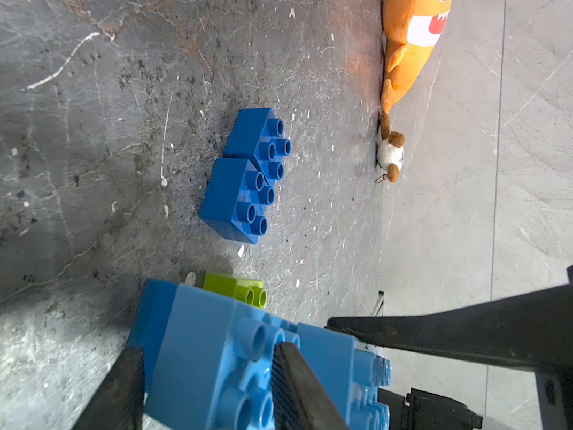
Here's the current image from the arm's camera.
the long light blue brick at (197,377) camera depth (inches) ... 3.6
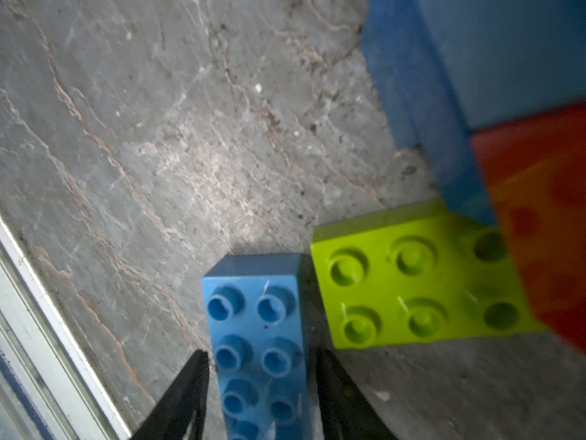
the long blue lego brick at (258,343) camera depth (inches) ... 3.2
